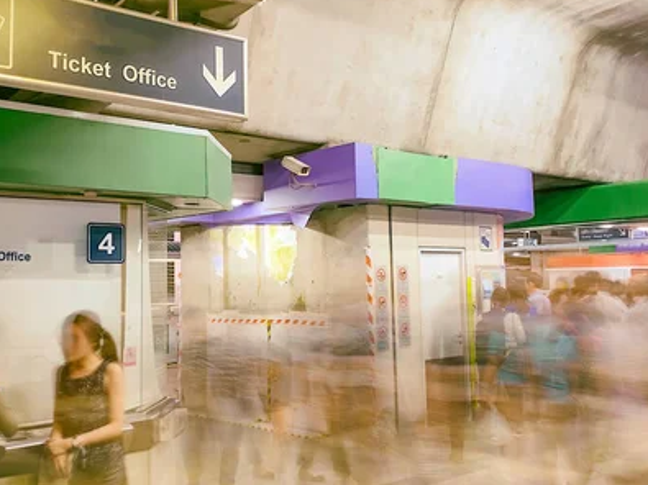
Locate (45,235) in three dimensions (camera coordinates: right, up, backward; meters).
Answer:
(-2.01, 0.05, -4.97)

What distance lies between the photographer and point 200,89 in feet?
12.7

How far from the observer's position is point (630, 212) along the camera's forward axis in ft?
35.5

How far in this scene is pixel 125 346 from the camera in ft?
17.4

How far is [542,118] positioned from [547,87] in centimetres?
43

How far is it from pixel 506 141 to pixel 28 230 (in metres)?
6.32

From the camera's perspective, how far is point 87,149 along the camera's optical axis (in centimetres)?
470

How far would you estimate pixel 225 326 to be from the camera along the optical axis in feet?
31.6

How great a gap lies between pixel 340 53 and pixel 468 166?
2525mm

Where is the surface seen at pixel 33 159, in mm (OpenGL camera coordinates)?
(-1876, 534, -4472)

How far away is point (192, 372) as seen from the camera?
31.3 ft

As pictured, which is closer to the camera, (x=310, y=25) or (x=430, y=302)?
(x=310, y=25)

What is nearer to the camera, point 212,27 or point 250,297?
point 212,27

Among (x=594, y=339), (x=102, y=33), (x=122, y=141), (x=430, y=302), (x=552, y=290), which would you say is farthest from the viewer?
(x=430, y=302)

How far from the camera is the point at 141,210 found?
5490 millimetres

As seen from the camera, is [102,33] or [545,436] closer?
[102,33]

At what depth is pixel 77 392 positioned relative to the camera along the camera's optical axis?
13.1ft

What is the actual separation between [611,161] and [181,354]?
287 inches

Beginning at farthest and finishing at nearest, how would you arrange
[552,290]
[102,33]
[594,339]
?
[552,290] > [594,339] > [102,33]

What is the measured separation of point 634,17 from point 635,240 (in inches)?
315

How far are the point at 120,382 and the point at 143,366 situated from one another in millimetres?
1315

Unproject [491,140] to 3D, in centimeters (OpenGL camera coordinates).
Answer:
(218, 133, -894)

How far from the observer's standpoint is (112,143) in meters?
4.82
